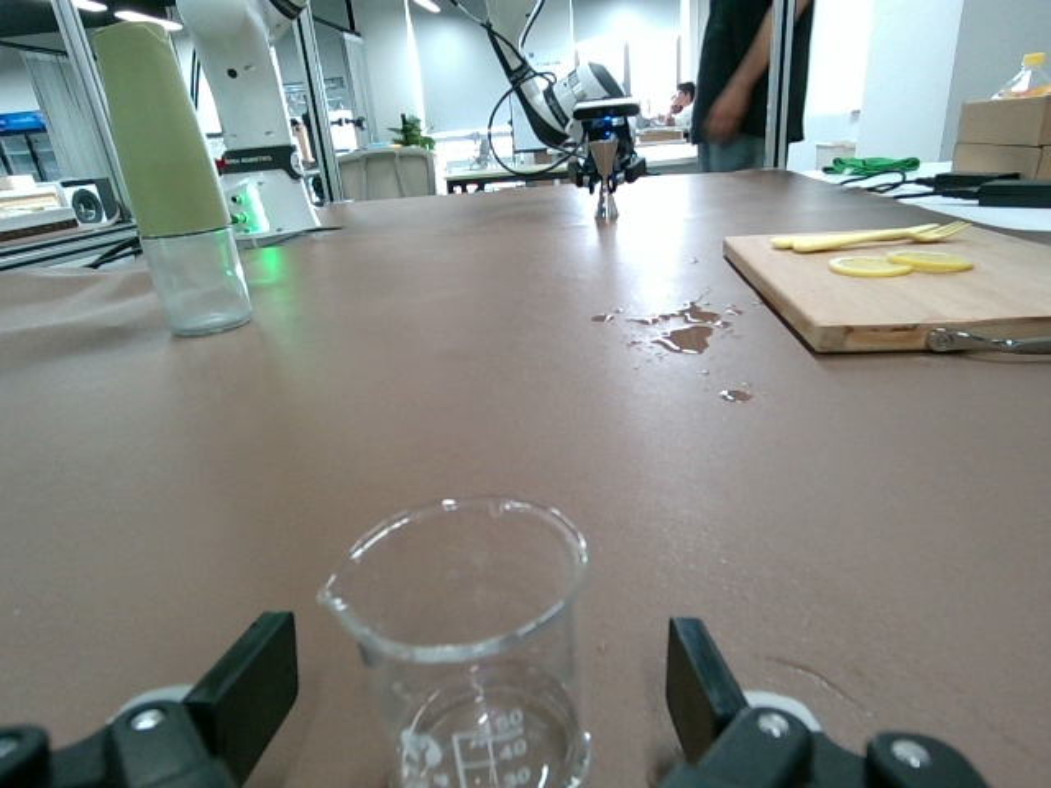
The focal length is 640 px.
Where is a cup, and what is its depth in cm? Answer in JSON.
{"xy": [454, 595], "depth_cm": 19.9}
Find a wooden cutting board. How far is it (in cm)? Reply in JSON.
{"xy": [841, 312], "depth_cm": 38.3}
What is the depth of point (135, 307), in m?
0.654
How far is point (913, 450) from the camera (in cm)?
25.8
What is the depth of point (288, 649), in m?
0.145
